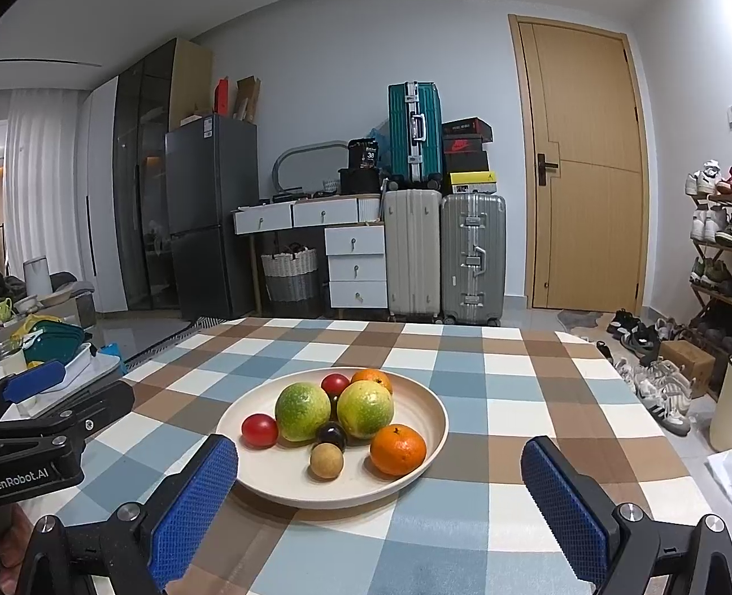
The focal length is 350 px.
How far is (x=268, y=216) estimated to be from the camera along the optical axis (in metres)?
1.995

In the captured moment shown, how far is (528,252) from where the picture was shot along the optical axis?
2.128 m

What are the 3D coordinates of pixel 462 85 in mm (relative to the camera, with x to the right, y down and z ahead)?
(618, -1450, 1962)

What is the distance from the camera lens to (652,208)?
1.757 meters

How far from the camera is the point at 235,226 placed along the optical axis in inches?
83.55

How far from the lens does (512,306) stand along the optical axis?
2.216 meters

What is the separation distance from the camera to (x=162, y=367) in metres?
0.456

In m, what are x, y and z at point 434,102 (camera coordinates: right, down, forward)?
(0.365, -1.105, 1.702)

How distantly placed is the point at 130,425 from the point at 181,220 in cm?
223.6

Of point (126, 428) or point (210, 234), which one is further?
point (210, 234)

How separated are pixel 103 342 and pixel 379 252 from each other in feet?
5.350

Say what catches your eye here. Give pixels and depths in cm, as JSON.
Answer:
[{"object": "table", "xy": [419, 574], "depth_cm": 14.8}, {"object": "small tan fruit", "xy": [326, 461], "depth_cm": 22.9}, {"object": "cream plate", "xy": [436, 408], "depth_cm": 28.9}]

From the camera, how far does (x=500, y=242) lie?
5.563 ft

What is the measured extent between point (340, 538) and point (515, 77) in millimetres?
2565

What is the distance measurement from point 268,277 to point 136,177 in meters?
1.575

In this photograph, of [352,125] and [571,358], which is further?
[352,125]

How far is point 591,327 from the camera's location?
1.776m
